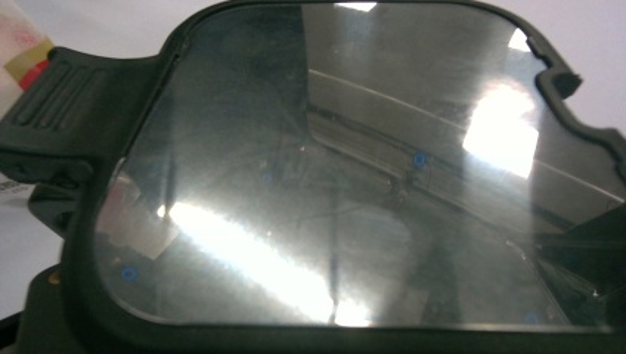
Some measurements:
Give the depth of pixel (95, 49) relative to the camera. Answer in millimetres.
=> Its depth is about 213 millimetres.
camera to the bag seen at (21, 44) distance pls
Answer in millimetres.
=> The depth is 104 millimetres.
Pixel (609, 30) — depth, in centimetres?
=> Pixel (609, 30) sits about 21 centimetres away.
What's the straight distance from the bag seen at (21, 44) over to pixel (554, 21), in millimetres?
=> I get 295 millimetres.
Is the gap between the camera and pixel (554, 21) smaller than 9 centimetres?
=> no
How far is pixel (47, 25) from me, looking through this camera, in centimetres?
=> 23 centimetres from the camera.
